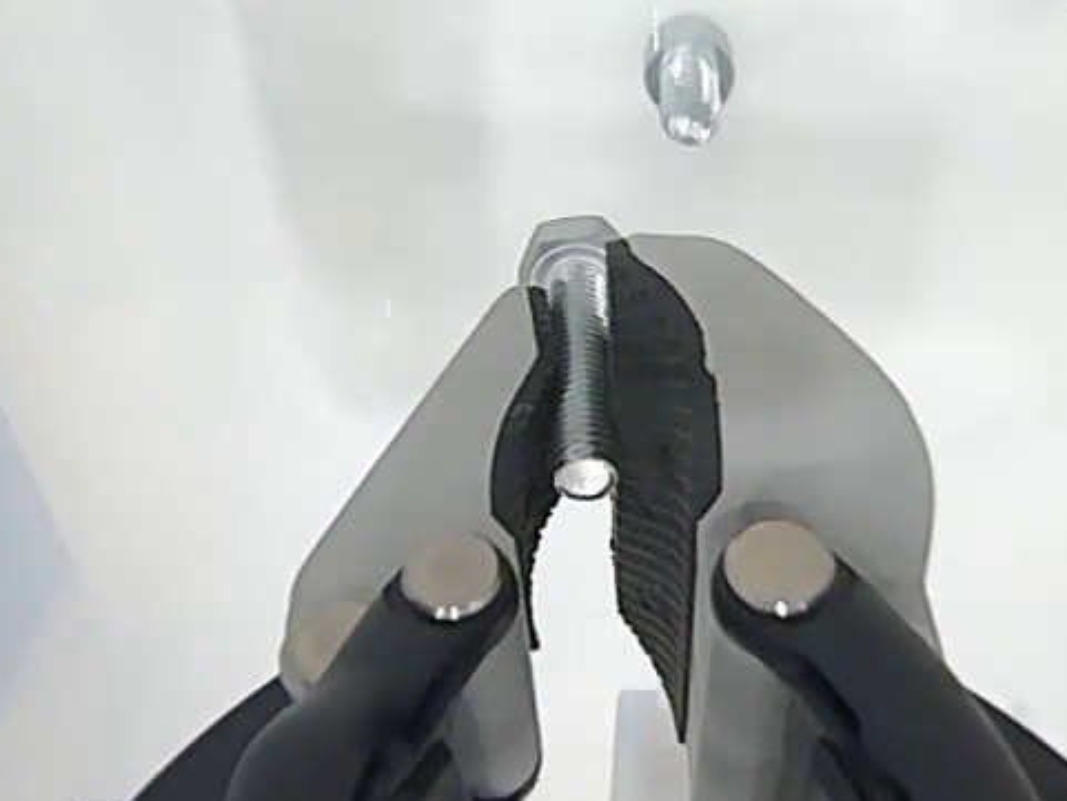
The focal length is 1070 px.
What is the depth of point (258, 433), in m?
0.20
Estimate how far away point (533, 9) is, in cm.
14.6
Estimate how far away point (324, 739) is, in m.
0.07
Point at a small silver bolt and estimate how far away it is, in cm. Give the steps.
Position in the image: (693, 72)
Edges: (689, 14), (689, 145)
Size in pixels = 145 − 14 = 131 px
True size ≈ 1.8 cm
Depth = focal length × true size ÷ size in pixels = 1070 × 1.8 ÷ 131 = 14.7 cm
